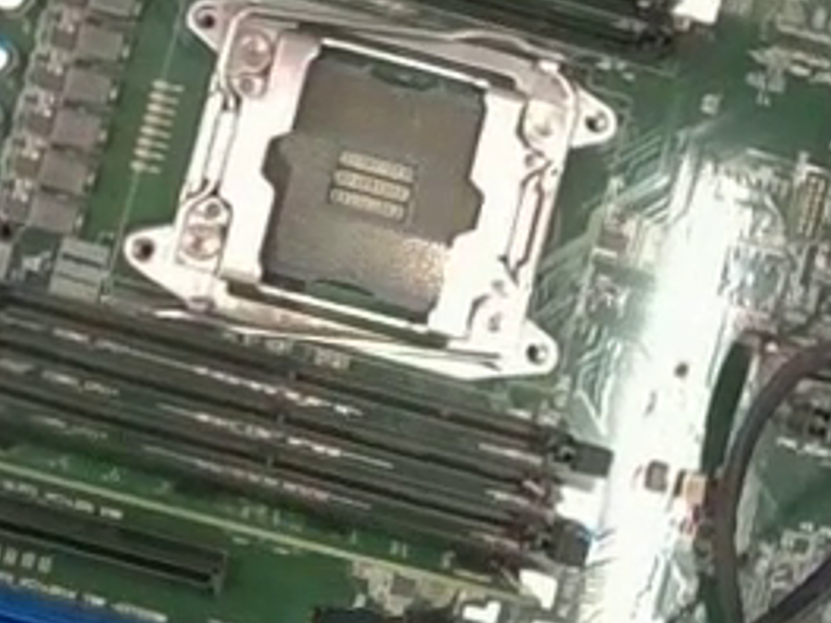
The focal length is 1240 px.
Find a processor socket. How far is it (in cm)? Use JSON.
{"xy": [357, 180], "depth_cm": 29.1}
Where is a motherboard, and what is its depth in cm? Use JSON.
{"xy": [357, 338], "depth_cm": 29.0}
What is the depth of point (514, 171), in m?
0.29
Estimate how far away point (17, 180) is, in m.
0.29
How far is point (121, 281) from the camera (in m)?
0.29
